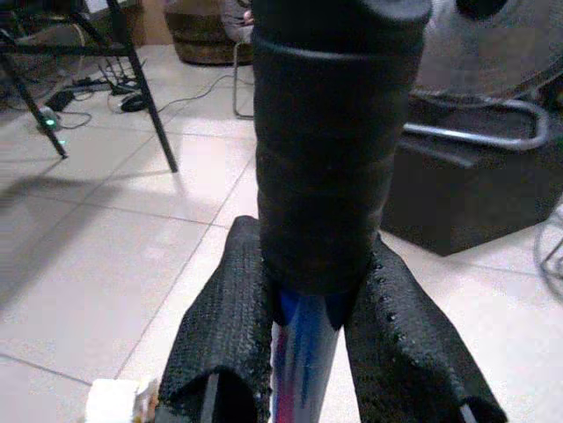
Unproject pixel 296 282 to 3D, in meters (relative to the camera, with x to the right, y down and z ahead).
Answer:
(0.003, 0.015, 0.070)

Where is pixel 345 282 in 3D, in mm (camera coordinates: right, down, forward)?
(13, 15, 71)

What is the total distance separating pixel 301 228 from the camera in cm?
6.2

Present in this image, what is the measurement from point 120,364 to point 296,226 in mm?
895

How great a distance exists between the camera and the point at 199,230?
109.8 cm

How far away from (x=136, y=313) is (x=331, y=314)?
0.933 meters

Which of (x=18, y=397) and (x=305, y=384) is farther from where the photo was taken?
(x=18, y=397)

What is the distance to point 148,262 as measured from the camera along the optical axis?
101.7cm

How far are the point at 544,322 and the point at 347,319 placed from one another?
3.098 ft

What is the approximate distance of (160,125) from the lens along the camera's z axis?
1220 millimetres

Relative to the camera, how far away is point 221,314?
5.9cm

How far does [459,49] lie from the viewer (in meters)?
0.752

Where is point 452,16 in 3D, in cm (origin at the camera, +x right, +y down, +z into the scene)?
(35.0, -38.6, 72.2)

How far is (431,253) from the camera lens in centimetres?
95.2

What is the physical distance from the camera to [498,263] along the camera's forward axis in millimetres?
916

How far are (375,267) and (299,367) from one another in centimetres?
3.9

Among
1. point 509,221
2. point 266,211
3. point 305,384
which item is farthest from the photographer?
point 509,221

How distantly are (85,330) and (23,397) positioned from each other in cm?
16.6

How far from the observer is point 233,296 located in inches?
2.40

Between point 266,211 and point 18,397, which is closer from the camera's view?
point 266,211

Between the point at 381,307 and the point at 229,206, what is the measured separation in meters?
1.119

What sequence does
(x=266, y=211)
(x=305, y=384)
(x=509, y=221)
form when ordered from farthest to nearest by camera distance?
(x=509, y=221), (x=305, y=384), (x=266, y=211)

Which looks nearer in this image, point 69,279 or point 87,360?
point 87,360
